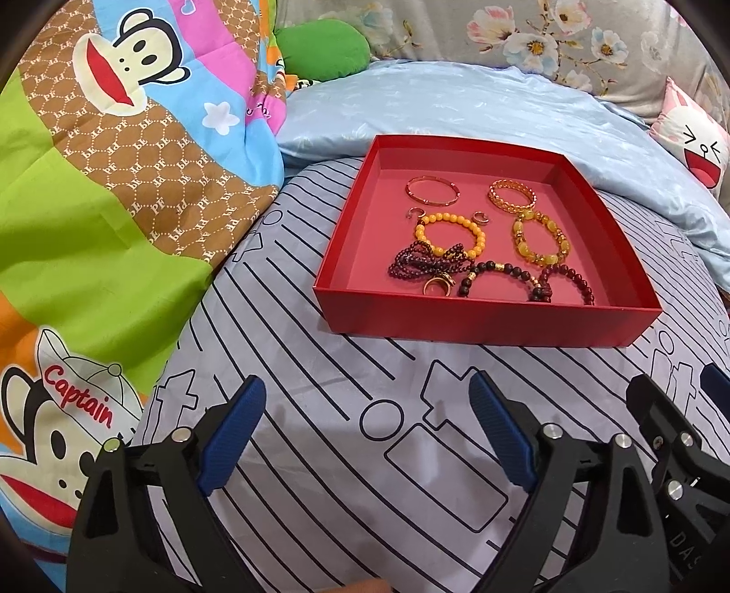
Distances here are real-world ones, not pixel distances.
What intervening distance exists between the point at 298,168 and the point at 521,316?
1.216 feet

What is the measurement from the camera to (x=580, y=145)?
0.306 metres

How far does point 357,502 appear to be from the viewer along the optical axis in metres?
0.124

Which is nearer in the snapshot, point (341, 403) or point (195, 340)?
point (341, 403)

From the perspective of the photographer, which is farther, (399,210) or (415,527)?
(399,210)

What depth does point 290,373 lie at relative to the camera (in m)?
0.178

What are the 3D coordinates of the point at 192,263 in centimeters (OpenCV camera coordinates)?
(-16.0, -3.0, 22.5)

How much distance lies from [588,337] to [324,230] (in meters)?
0.245

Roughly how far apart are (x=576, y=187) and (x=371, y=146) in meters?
0.239

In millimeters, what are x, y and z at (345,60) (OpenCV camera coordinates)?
(-64, -766, 673)

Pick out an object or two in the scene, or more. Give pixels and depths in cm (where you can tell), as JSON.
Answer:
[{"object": "orange bead bracelet", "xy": [450, 232]}, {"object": "black bead bracelet", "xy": [495, 273]}, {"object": "wider gold bracelet", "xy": [511, 196]}, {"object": "dark red bead bracelet", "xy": [568, 283]}, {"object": "red tray", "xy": [484, 324], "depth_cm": 15.3}, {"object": "bunched dark red bead strand", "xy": [422, 264]}]

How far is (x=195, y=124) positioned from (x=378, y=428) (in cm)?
38.8

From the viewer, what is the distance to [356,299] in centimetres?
15.6

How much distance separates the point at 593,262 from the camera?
0.202 m

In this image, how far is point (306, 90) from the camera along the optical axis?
0.596 meters

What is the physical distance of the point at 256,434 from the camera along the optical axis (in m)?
0.153

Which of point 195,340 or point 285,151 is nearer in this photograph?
point 195,340

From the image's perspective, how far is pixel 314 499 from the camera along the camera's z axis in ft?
0.415
